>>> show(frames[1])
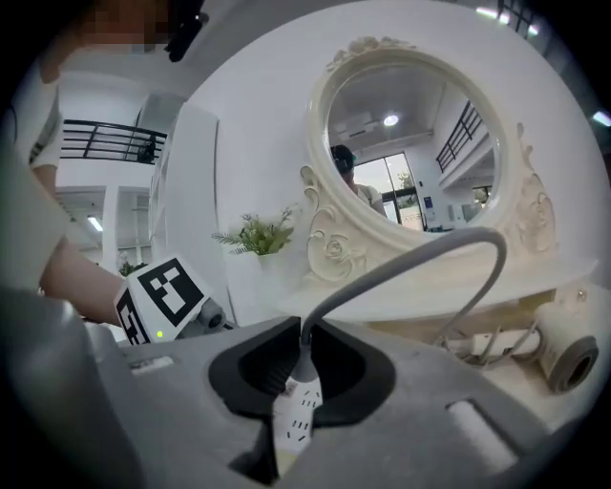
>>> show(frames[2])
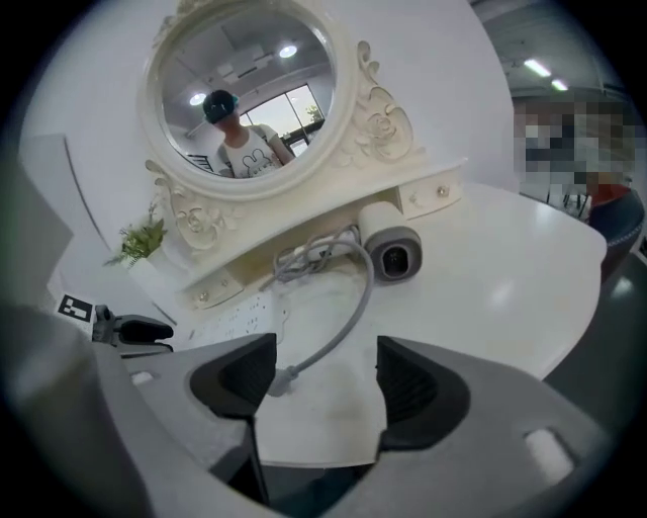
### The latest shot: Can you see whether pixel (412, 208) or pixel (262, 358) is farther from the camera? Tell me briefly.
Probably pixel (412, 208).

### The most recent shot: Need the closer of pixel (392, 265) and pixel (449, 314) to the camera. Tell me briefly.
Pixel (449, 314).

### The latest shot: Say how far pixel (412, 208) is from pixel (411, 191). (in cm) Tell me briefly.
Roughly 3.4 centimetres in a straight line.

